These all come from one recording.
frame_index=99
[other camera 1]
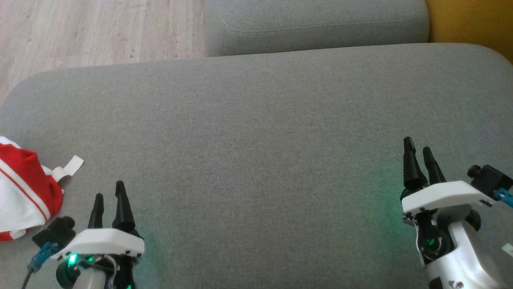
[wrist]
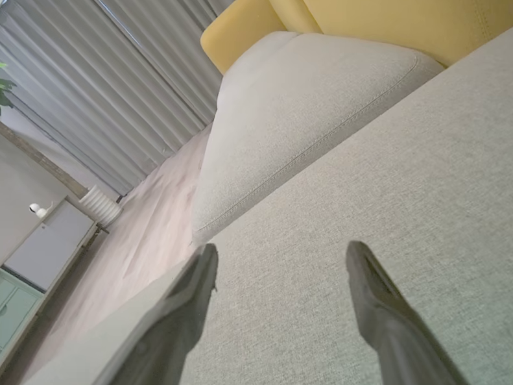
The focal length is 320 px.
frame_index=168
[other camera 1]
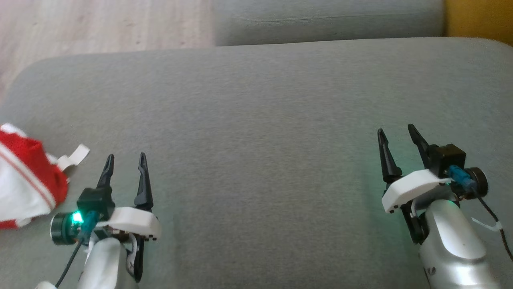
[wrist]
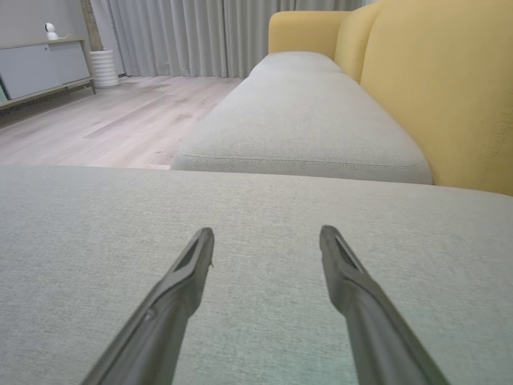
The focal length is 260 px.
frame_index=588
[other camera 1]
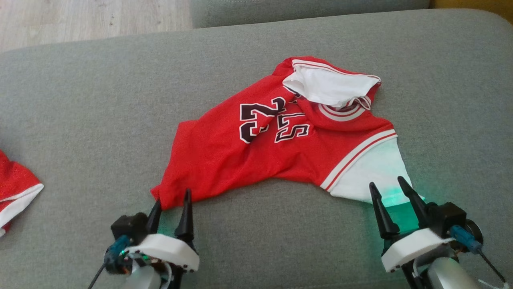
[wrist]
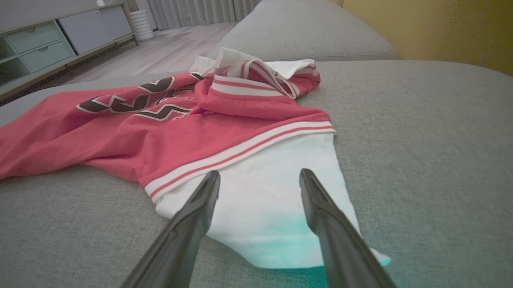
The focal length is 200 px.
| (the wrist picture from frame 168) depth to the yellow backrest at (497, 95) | 0.41 metres. |
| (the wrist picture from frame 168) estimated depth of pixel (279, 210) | 0.29 metres. |
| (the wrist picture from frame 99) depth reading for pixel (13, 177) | 2.97 metres. |
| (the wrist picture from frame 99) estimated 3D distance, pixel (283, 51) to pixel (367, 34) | 0.47 metres. |
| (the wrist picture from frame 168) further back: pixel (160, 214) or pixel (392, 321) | Pixel (160, 214). |
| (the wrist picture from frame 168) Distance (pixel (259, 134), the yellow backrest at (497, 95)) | 0.41 metres. |
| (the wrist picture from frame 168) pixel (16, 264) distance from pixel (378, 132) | 0.63 metres. |
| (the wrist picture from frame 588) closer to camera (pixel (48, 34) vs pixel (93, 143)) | Pixel (93, 143). |
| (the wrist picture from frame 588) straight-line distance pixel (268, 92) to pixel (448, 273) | 0.19 metres. |
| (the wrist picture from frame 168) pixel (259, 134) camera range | 0.58 metres. |
